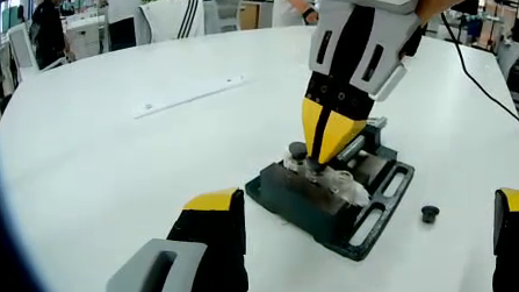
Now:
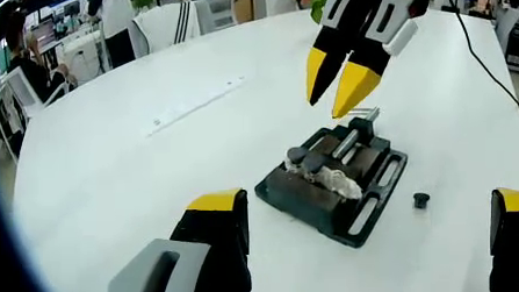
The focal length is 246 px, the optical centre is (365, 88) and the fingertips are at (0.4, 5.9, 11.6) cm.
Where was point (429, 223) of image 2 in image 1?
[435, 237]
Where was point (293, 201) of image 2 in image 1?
[288, 203]
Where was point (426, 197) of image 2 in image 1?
[436, 210]
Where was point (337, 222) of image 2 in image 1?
[337, 230]
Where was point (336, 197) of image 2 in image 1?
[339, 200]
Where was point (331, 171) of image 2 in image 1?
[336, 172]
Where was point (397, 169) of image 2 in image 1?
[404, 181]
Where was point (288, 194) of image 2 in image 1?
[284, 194]
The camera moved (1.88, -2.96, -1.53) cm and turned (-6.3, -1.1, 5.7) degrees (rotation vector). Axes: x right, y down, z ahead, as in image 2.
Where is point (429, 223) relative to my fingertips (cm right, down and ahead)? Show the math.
In image 1: (435, 237)
Lens distortion: too large to triangulate
Depth by eye ≈ 23.6 cm
Right of the camera ≈ 7.1 cm
Down from the camera ≈ 14.9 cm
From the fingertips = (right, down, depth) − fingertips = (7.1, 14.9, 23.6) − (0.4, 5.9, 11.6) = (6.7, 9.0, 12.0) cm
Would closing now pinch that exact spot? no
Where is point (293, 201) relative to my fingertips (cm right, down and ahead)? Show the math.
In image 1: (288, 203)
Lens distortion: too large to triangulate
Depth by eye ≈ 21.9 cm
Right of the camera ≈ -7.2 cm
Down from the camera ≈ 11.3 cm
From the fingertips = (right, down, depth) − fingertips = (-7.2, 11.3, 21.9) − (0.4, 5.9, 11.6) = (-7.6, 5.4, 10.3) cm
Would closing now pinch that exact spot? no
